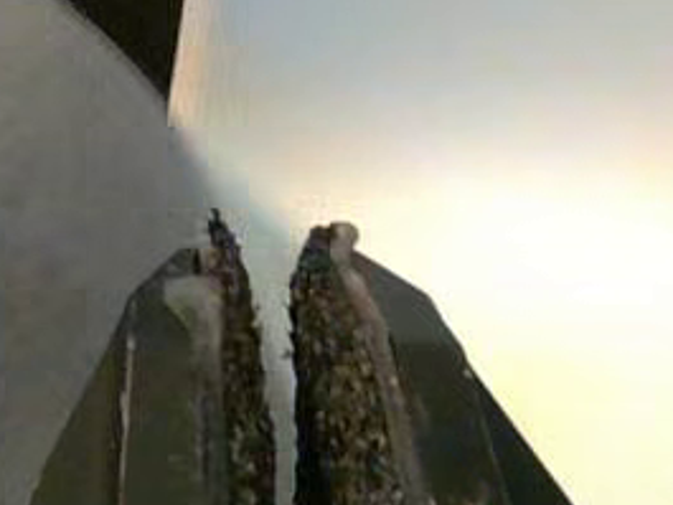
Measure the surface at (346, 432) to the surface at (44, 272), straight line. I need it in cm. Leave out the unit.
10

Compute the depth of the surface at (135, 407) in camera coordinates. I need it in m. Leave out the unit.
0.08

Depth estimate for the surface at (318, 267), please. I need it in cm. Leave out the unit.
10

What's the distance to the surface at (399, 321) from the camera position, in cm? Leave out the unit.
9

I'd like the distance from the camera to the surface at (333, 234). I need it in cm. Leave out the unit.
11

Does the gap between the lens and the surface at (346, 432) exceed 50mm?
yes

